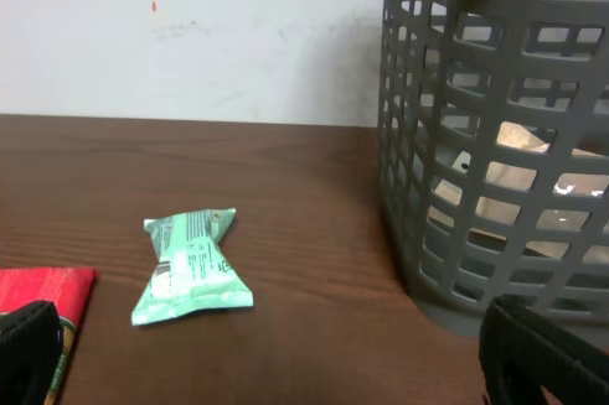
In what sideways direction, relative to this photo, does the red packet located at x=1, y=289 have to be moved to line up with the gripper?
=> right
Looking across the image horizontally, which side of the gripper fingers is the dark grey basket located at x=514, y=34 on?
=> right
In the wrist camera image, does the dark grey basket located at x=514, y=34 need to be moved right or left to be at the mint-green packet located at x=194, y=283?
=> left
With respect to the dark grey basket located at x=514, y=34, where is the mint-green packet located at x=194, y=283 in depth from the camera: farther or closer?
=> farther
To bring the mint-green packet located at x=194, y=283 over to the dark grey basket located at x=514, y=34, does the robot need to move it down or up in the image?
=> up
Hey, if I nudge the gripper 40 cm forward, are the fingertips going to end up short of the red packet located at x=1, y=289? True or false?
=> False.
